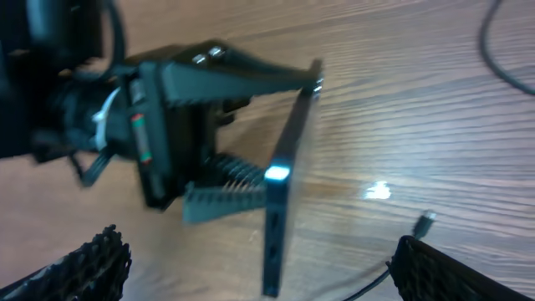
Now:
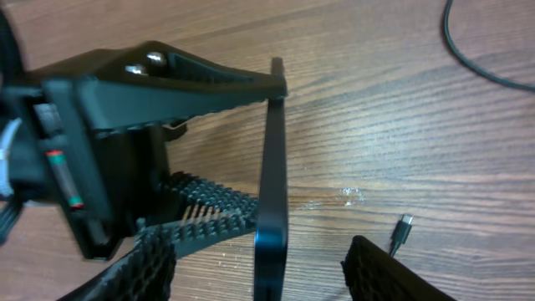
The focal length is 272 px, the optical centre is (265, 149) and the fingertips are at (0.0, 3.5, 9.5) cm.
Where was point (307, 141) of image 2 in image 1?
[340, 137]
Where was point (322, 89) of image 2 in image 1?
[359, 90]
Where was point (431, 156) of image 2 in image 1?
[459, 159]
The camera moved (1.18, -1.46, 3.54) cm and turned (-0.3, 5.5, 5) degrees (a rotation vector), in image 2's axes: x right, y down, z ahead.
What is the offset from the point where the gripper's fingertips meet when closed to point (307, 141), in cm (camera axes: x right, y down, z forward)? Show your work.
Match in image 1: (340, 137)
Lens distortion: small, but there's too little parallax to triangulate reliably
Estimated depth ≈ 30.8 cm
Right of the camera = (x − centre x) × depth / focal length = (307 − 265) × 30.8 / 272 = 4.8 cm
Down from the camera = (y − centre y) × depth / focal length = (141 − 149) × 30.8 / 272 = -0.9 cm
From the fingertips = (right, down, depth) − fingertips = (4.8, -0.9, 30.8) − (0.0, 3.5, 9.5) = (4.8, -4.4, 21.3) cm
Between the fingers? no
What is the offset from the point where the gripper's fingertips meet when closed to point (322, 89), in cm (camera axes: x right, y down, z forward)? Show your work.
Match in image 1: (359, 90)
Lens distortion: small
Corrected for the turn = (359, 90) rotated by (0.3, -5.5, -5) degrees = (325, 83)
Disparity in y = 83 − 89 = -6 px, too small to triangulate
Estimated depth ≈ 31.2 cm
Right of the camera = (x − centre x) × depth / focal length = (322 − 265) × 31.2 / 272 = 6.5 cm
Down from the camera = (y − centre y) × depth / focal length = (89 − 149) × 31.2 / 272 = -6.9 cm
From the fingertips = (right, down, depth) − fingertips = (6.5, -6.9, 31.2) − (0.0, 3.5, 9.5) = (6.5, -10.4, 21.7) cm
Between the fingers? no
